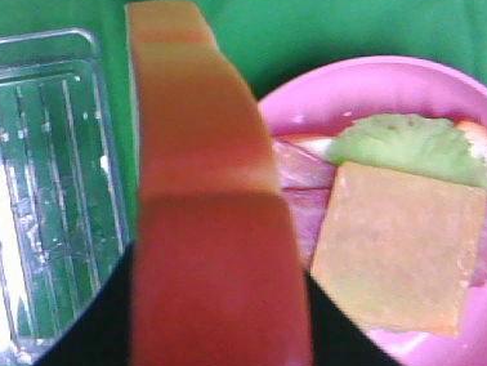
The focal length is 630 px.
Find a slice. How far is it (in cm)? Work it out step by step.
Position in the image: (393, 262)
Endpoints: (320, 236), (471, 267)
Size in pixels = sqrt((471 - 320)^2 + (267 - 236)^2) = 154 px
Physical size: about 8.5 cm
Depth = focal length * physical size / size in pixels = 630 * 8.5 / 154 = 34.8 cm
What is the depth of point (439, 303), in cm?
33.6
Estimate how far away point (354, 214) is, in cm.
32.9
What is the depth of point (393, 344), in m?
0.36
